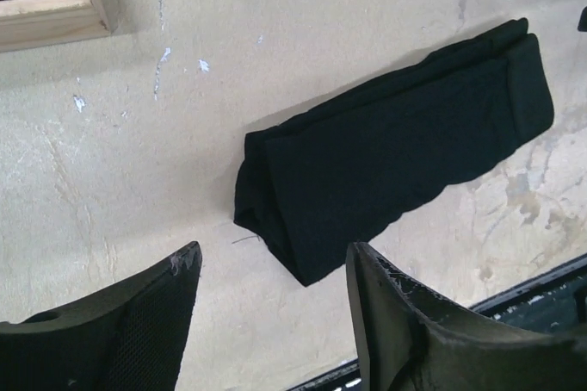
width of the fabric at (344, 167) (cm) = 9.4
